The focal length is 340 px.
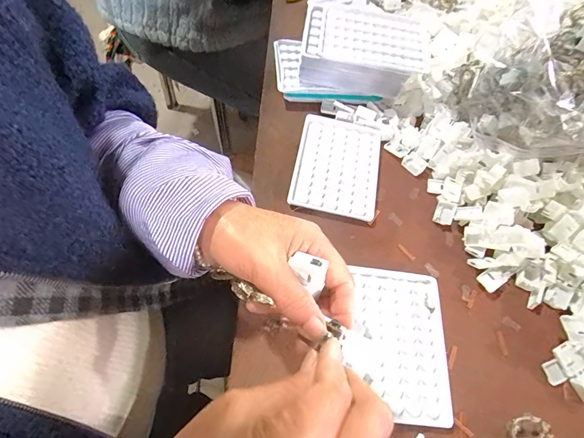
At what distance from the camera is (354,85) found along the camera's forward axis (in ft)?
1.380

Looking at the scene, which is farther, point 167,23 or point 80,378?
point 167,23

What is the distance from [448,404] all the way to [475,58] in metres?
0.373

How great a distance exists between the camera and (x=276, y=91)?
443mm

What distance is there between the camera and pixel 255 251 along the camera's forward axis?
23.7 cm

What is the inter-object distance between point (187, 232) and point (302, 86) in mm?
272

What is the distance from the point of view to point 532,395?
312mm

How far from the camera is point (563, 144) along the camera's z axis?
0.323 meters

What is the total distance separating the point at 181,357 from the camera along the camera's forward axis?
44.1cm

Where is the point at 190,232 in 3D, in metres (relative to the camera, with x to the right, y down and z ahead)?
(-0.070, 0.009, 0.239)

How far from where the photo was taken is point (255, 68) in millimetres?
741

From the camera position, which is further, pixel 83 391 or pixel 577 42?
pixel 577 42

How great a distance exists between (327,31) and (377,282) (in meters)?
0.300

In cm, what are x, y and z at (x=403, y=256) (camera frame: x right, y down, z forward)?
(11.8, 4.0, 36.5)

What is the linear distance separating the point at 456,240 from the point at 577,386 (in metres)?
0.165

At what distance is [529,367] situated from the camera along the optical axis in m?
0.325

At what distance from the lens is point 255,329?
0.311m

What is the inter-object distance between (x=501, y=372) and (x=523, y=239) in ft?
0.441

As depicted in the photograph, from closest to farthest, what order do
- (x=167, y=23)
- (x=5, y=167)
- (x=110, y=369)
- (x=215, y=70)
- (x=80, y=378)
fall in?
(x=5, y=167) → (x=80, y=378) → (x=110, y=369) → (x=167, y=23) → (x=215, y=70)

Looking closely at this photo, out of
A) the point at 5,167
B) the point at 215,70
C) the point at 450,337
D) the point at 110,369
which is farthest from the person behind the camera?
the point at 215,70

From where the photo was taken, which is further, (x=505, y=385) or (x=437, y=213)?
(x=437, y=213)

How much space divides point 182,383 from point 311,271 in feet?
0.977

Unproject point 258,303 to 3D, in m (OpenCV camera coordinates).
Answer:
(-0.023, 0.059, 0.240)
